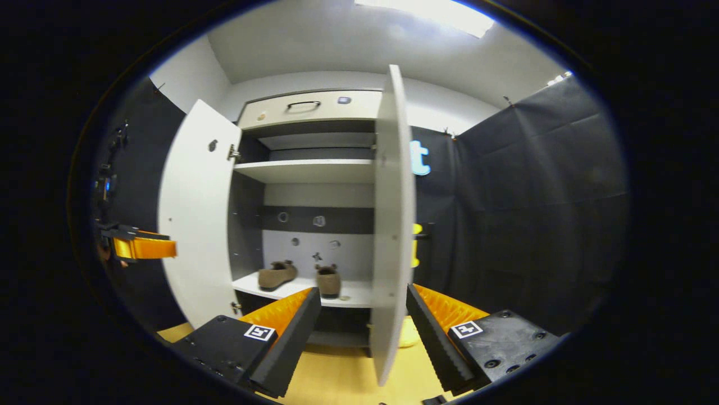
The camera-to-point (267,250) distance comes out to 71.7 cm.
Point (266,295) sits 43.7 cm from the camera.
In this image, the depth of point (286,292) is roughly 47.8 cm.
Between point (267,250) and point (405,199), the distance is 73.0 cm.
